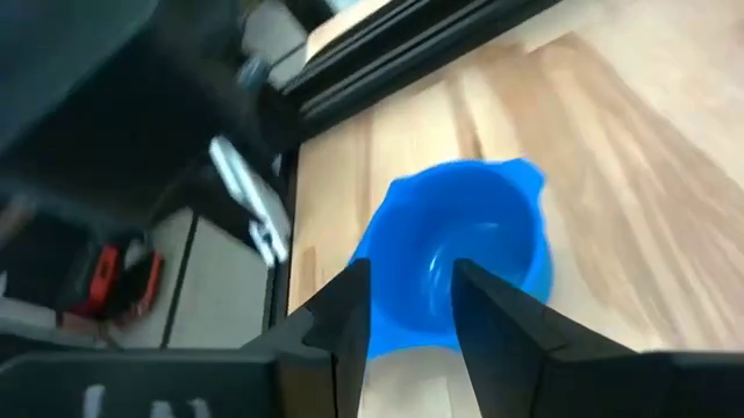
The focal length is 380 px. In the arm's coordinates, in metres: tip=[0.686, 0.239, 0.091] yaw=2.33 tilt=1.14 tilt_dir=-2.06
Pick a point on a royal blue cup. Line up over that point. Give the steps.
Royal blue cup: at (459, 250)
Going straight down, the gripper lands at: (504, 351)
Error right in the image ≈ -0.010 m
Error up in the image ≈ 0.051 m
Image right, in the arm's axes = (cos(yaw), sin(yaw)) = (cos(2.33), sin(2.33)) = (-0.688, 0.725)
Image up, in the arm's axes = (-sin(yaw), cos(yaw)) = (-0.725, -0.688)
Move = error right * image right + error up * image up = -0.010 * (-0.688, 0.725) + 0.051 * (-0.725, -0.688) = (-0.030, -0.042) m
Goal = tip + move = (0.686, 0.239) + (-0.030, -0.042) = (0.656, 0.197) m
Distance to move = sqrt((-0.030)^2 + (-0.042)^2) = 0.052 m
Lined up before moving (within 0.02 m)? 0.052 >= 0.02, so no
